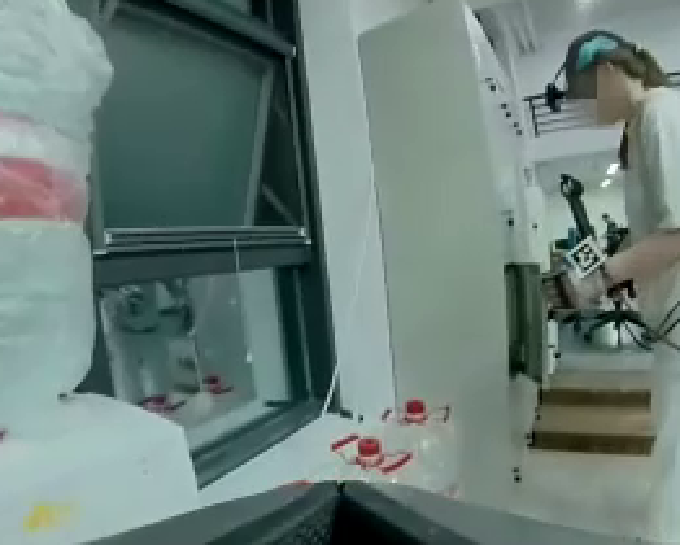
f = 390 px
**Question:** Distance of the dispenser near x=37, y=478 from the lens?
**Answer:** About 0.26 metres

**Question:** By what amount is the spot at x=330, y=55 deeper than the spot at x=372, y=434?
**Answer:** About 0.27 metres

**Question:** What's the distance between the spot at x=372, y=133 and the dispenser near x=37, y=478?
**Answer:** About 1.43 metres

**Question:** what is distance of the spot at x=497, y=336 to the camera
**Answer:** About 1.23 metres

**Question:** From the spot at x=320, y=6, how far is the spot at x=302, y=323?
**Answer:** About 1.37 metres

